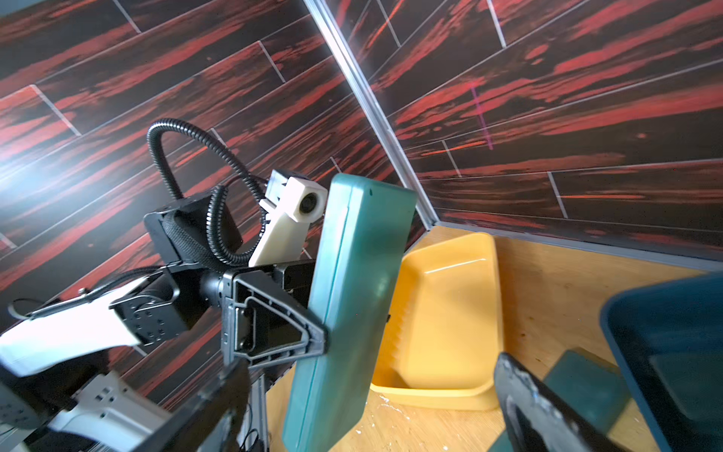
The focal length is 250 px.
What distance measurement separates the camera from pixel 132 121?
0.573m

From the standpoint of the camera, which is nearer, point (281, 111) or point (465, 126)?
point (465, 126)

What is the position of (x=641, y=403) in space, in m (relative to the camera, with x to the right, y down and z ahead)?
(0.266, 0.161, 0.243)

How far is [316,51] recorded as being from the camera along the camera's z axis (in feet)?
2.371

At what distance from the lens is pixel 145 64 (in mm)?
571

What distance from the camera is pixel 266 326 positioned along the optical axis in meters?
0.185

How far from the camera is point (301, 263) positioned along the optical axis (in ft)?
0.734

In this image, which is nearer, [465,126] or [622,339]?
[622,339]

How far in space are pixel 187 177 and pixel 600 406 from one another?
2.768 feet

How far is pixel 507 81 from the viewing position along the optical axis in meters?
0.433

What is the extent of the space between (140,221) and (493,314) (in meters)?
0.805

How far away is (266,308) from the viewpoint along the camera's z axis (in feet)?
0.573

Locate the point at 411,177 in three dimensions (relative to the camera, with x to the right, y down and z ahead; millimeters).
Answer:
(156, -149, 858)

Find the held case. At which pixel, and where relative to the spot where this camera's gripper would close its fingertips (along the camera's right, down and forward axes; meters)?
(352, 312), offset (-0.014, 0.005, 0.076)

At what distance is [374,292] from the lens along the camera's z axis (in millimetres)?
184

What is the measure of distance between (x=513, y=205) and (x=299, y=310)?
1.917 ft

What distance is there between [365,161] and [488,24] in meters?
0.474

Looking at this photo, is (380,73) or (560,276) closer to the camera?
(560,276)
